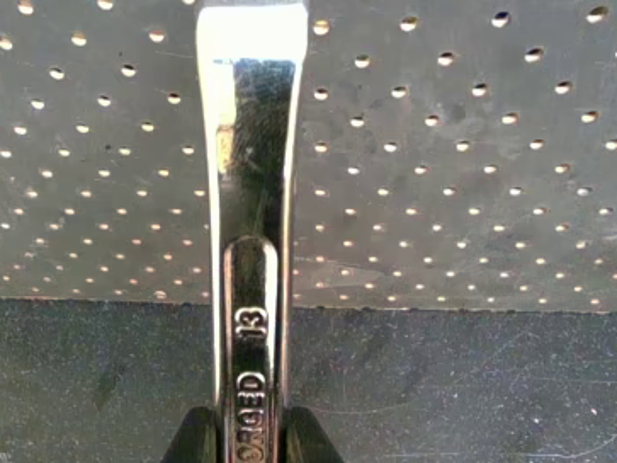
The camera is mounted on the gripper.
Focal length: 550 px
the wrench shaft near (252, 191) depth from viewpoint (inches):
2.9
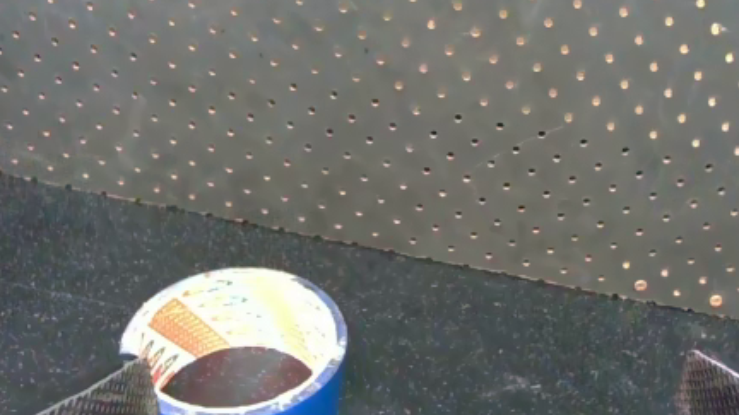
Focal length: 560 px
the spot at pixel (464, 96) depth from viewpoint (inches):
12.9
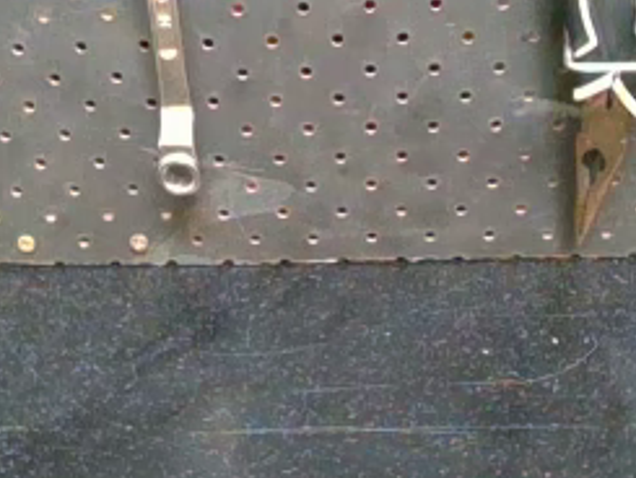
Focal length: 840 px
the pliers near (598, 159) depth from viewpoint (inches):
13.7
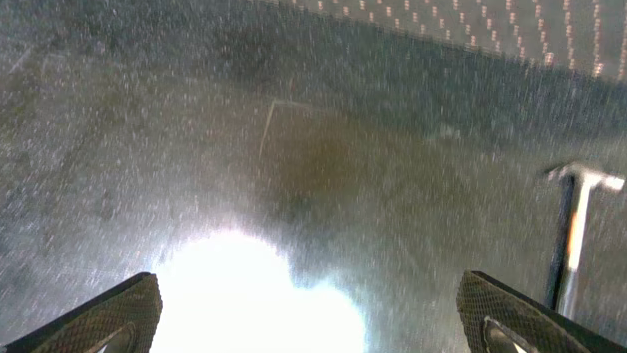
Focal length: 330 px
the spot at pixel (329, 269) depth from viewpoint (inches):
11.8
